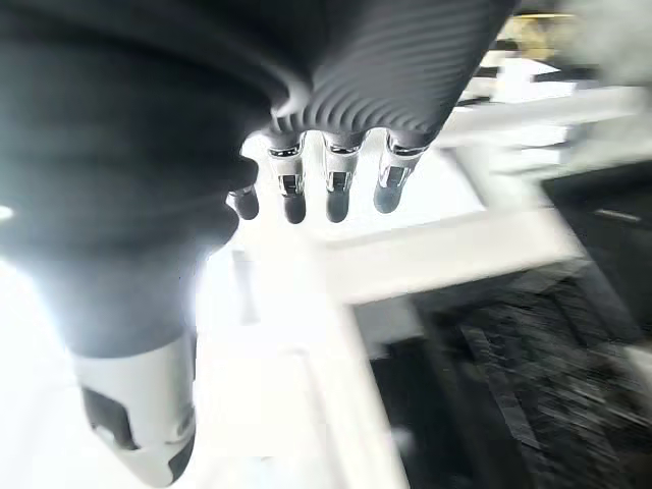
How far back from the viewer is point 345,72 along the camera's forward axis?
0.07 m

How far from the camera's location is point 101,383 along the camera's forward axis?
0.07 meters

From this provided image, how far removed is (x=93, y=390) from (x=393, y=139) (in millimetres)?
112

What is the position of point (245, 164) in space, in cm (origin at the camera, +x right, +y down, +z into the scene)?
(-1.4, -2.1, 6.9)

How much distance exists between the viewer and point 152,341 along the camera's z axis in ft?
0.21

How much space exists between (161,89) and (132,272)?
32 millimetres

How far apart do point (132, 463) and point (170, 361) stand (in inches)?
1.24

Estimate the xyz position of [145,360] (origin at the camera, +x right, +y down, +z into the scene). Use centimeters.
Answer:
(-3.3, 2.0, 6.5)

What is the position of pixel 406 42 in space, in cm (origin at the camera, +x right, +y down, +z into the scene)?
(2.0, -4.6, 6.7)

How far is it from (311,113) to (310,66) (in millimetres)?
18

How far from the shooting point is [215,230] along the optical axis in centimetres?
6.8

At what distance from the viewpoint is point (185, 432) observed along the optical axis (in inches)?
3.24

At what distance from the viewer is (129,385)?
6.6 centimetres

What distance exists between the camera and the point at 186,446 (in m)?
0.09

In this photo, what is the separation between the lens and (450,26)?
65 mm

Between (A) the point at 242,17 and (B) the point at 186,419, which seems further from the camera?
(B) the point at 186,419

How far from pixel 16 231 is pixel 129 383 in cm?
3.5

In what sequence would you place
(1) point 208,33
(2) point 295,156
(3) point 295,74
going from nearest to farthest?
(1) point 208,33 → (3) point 295,74 → (2) point 295,156

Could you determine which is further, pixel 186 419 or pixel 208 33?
pixel 186 419

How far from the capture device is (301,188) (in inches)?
6.67

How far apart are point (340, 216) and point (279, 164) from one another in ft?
0.20

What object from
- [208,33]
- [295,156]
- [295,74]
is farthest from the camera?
[295,156]
